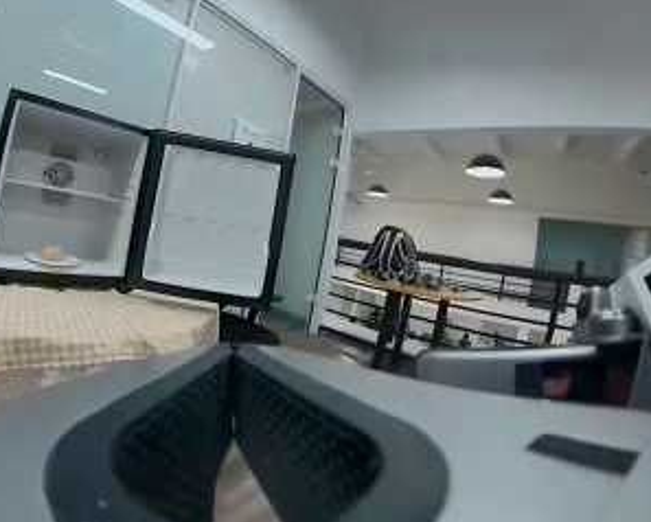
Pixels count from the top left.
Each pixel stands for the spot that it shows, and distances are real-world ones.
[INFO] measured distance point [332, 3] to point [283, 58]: 3.6 feet
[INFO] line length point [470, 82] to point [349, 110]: 4.0 feet
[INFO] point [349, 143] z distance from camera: 11.0 feet
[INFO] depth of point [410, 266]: 8.2 feet
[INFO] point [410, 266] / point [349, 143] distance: 5.1 feet
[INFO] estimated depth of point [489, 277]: 12.0 feet
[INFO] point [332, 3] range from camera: 9.0 feet
